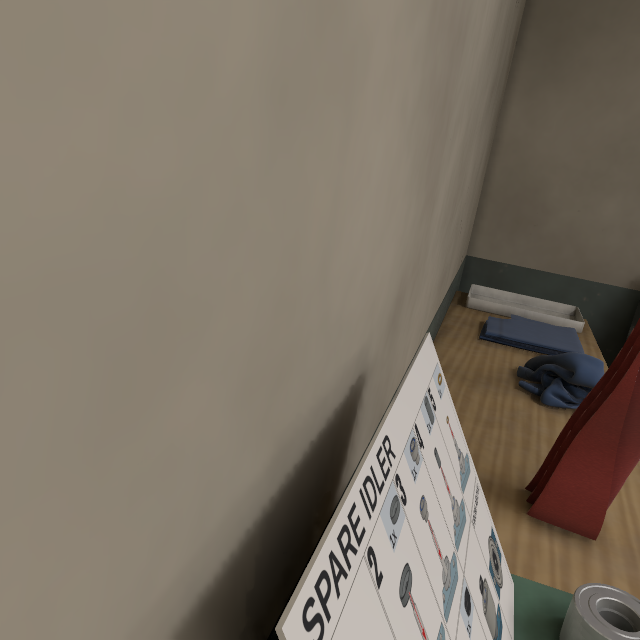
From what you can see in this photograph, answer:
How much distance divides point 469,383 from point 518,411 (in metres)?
0.140

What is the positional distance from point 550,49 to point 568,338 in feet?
3.719

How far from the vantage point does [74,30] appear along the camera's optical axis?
5.12 inches

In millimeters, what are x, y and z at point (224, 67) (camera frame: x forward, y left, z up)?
(196, 32, 84)

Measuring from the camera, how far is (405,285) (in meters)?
0.785

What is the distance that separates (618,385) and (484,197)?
172.5cm

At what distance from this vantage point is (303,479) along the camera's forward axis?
0.465 meters

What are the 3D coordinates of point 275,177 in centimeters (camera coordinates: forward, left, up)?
(26.1, 2.0, 6.3)

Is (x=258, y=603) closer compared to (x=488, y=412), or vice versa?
(x=258, y=603)

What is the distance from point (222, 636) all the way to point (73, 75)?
32.9 cm

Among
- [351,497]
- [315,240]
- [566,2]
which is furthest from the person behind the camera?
[566,2]

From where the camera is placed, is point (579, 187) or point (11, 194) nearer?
point (11, 194)

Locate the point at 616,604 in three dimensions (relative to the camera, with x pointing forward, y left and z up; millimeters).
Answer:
(584, -294, -282)

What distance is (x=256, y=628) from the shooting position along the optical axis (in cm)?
43.3

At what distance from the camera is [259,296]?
277 mm

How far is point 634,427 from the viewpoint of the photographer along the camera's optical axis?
792mm

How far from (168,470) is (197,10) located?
0.161m

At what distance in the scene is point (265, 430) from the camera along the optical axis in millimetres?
337

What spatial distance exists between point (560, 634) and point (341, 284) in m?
0.440

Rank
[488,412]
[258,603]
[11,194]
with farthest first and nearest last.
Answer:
[488,412], [258,603], [11,194]

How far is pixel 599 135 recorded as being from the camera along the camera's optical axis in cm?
217.8

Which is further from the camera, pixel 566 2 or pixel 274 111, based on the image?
pixel 566 2

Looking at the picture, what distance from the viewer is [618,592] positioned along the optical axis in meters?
0.596
